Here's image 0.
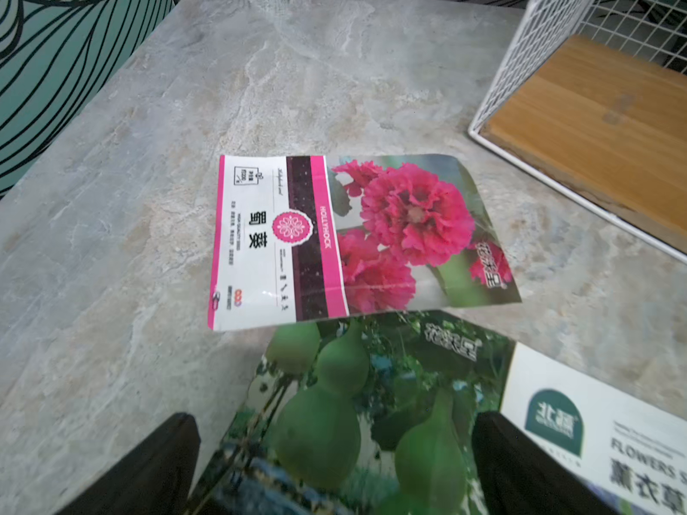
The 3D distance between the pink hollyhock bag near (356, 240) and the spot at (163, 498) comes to 5.4 inches.
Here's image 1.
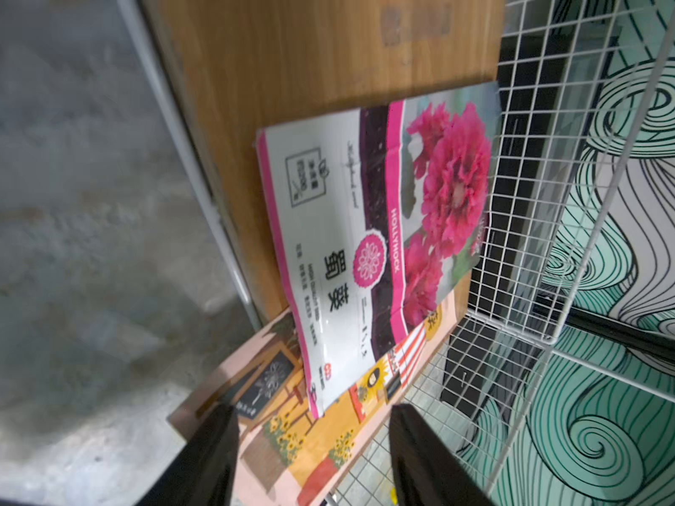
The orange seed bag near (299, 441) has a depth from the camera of 5.1 inches.
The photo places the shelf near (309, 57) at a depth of 3.6 inches.
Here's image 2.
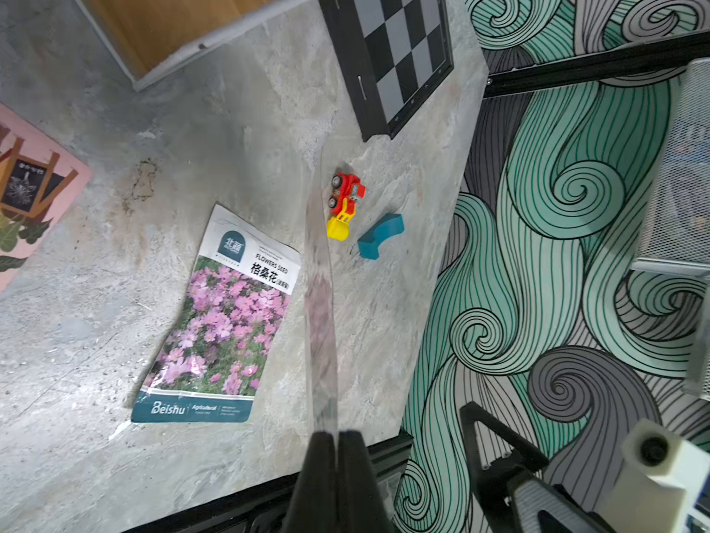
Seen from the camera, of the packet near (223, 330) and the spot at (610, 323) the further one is the spot at (610, 323).
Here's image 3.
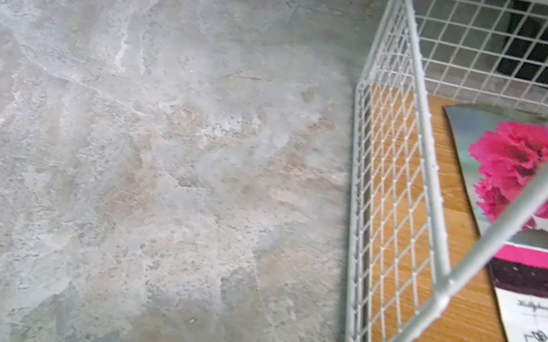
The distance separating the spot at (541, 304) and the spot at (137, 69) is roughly 10.4 inches.
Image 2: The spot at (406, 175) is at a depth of 19.6 inches.
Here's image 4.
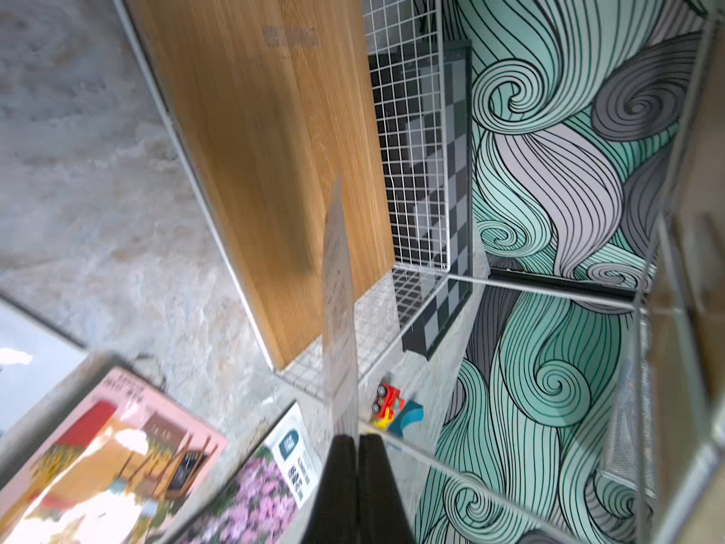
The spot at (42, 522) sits 6.2 inches from the camera.
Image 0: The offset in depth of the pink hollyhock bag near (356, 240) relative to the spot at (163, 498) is 4.0 inches.
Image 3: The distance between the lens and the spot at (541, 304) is 8.2 inches.
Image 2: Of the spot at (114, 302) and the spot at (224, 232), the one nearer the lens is the spot at (114, 302).
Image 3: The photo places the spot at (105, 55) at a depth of 11.3 inches.
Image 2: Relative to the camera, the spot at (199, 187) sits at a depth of 9.9 inches.
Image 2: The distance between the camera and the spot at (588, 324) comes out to 21.7 inches.
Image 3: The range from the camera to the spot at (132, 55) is 11.5 inches.
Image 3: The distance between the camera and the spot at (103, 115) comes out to 9.8 inches.
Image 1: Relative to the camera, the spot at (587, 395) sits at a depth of 24.0 inches.
